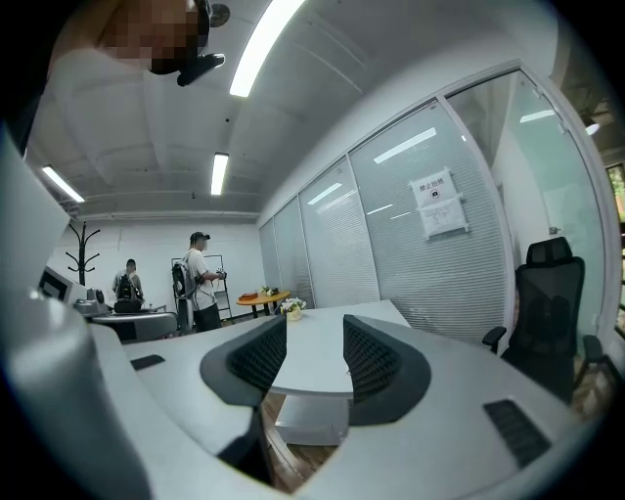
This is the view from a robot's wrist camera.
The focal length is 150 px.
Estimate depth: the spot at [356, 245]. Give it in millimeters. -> 1673 mm
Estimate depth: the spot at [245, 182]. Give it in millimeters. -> 3965 mm
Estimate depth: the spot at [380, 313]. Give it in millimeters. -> 1051 mm
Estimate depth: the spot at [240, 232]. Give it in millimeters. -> 4425 mm
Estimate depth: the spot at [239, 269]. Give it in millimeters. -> 4220 mm
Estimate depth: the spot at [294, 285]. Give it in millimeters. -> 2982 mm
